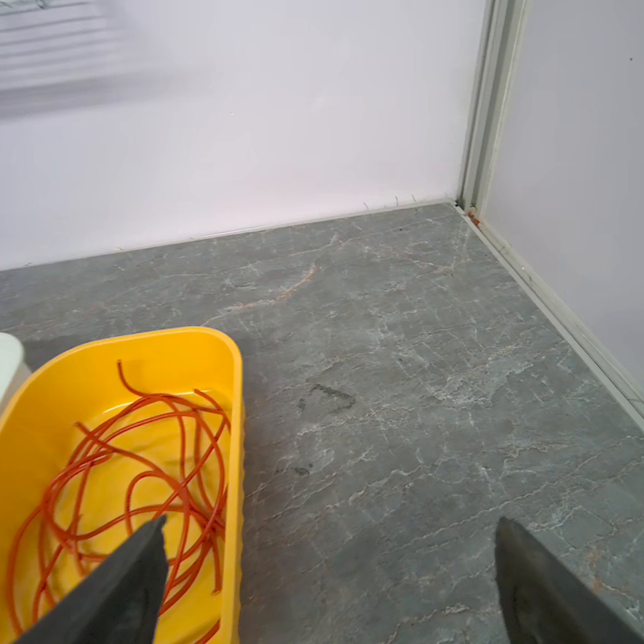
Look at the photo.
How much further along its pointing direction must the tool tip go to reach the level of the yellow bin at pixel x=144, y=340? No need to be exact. Approx. 0.21 metres.
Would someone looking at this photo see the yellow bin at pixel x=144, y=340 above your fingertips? Yes.
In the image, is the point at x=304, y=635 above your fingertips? No.
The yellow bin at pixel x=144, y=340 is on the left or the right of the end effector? Left.
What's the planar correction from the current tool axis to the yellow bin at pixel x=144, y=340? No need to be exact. Left by 0.15 metres / down by 0.06 metres.
